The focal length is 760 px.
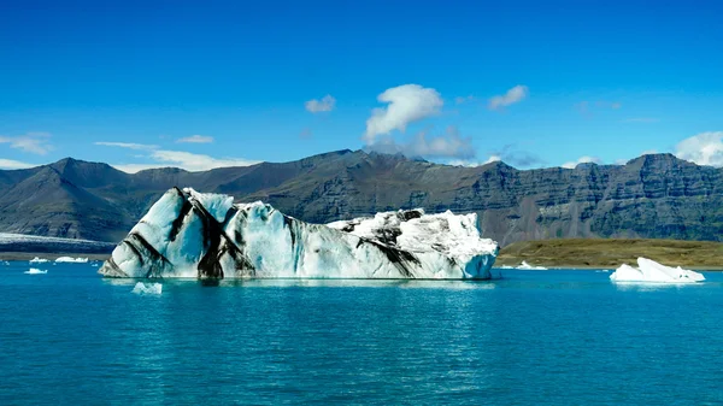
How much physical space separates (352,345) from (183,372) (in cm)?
969

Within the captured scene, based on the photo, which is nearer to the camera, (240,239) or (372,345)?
(372,345)

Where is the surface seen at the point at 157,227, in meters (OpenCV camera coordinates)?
(-20.07, 2.37, 75.06)

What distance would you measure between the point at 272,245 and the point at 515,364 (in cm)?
5087

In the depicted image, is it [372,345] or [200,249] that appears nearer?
[372,345]

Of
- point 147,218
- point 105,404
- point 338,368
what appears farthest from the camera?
point 147,218

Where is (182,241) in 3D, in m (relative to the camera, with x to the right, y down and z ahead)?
(-17.82, 3.84, 76.06)

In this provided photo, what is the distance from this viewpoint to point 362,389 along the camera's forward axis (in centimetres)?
2573

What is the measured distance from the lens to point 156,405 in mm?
23141

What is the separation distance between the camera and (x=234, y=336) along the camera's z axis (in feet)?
124

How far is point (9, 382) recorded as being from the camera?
84.7ft

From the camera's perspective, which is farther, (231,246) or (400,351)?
(231,246)

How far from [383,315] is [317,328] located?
8188 mm

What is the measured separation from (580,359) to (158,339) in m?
19.4

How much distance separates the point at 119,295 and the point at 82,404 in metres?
40.8

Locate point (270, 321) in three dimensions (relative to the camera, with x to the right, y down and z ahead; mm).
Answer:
(-5345, 6938, 44875)

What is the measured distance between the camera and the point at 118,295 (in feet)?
204

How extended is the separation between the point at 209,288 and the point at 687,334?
41.7 meters

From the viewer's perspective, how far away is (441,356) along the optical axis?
33219 mm

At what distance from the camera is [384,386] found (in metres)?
26.4

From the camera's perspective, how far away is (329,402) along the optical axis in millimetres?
23734

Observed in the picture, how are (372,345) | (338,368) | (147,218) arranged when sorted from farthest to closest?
(147,218), (372,345), (338,368)

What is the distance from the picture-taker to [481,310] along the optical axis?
54.6 m
